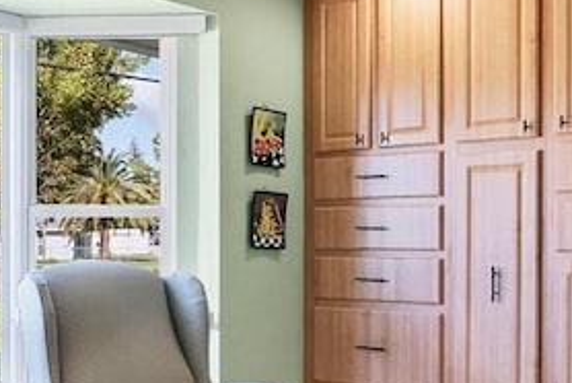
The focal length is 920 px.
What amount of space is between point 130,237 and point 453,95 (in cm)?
149

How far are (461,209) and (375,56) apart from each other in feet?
2.61

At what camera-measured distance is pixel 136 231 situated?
401 centimetres

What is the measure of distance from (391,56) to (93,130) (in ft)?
4.42

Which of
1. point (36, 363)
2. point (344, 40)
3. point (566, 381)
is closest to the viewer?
point (36, 363)

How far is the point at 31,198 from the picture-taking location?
373 centimetres

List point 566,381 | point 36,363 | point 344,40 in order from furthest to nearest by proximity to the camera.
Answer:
point 344,40, point 566,381, point 36,363

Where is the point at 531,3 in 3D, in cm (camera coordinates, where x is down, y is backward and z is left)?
(-73, -384, -95)

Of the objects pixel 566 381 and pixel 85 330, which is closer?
pixel 85 330

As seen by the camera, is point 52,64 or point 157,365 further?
point 52,64

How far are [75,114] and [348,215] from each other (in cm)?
131

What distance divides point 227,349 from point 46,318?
1.18 m

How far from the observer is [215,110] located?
3978 millimetres

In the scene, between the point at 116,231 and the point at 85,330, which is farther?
the point at 116,231

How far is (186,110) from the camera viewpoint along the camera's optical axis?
4079mm

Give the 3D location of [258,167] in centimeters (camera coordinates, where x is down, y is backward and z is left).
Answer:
(-10, -415, 13)

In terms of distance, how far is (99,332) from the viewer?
123 inches

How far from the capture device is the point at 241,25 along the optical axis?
4.10 m

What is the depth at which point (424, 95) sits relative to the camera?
4078 mm

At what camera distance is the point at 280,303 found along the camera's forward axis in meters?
4.24

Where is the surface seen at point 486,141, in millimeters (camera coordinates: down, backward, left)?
(-200, -3916, -801)

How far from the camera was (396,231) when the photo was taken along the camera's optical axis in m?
4.11

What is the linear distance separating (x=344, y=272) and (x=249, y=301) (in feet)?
1.53
